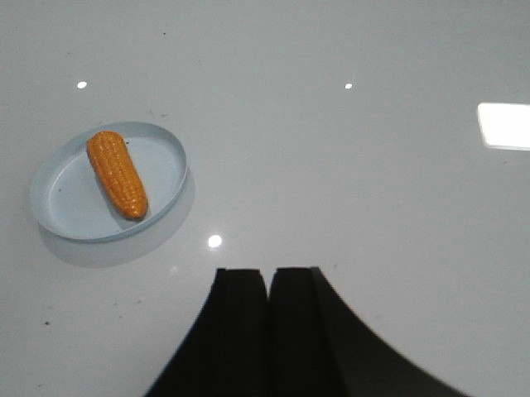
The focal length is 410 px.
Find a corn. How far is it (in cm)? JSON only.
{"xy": [111, 161], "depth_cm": 47.3}
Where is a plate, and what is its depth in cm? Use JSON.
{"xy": [70, 204], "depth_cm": 48.9}
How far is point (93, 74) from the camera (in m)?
0.657
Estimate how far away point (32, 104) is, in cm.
61.8
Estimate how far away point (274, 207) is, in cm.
46.7
